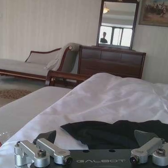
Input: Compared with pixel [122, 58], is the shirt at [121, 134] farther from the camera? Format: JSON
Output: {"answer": false}
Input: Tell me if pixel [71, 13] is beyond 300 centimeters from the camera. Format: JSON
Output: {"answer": true}
